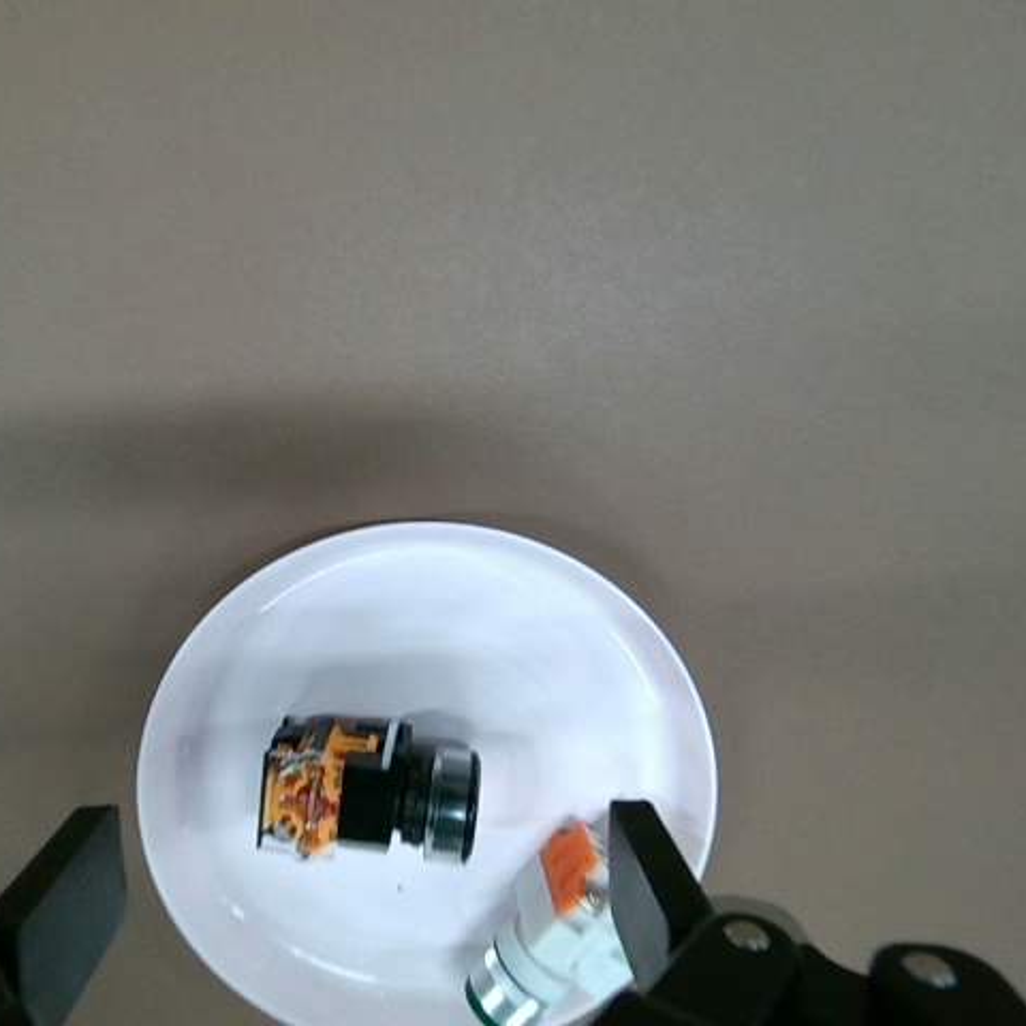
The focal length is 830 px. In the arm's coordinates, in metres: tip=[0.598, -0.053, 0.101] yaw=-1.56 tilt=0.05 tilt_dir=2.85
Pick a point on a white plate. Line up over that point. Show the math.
White plate: at (469, 631)
Where the gripper would land: (387, 645)
Offset right in the image ≈ 0.027 m
Offset up in the image ≈ 0.005 m
Image right, in the arm's axes = (cos(yaw), sin(yaw)) = (cos(-1.56), sin(-1.56)) = (0.011, -1.000)
Image up, in the arm's axes = (-sin(yaw), cos(yaw)) = (1.000, 0.011)
Move = offset right · image right + offset up · image up = 0.027 · (0.011, -1.000) + 0.005 · (1.000, 0.011) = (0.005, -0.027) m
Goal = tip + move = (0.598, -0.053) + (0.005, -0.027) = (0.603, -0.080) m
Length of the move = √(0.005² + (-0.027)²) = 0.027 m
Lined up before the move (within 0.02 m)? 0.027 ≥ 0.02, so no
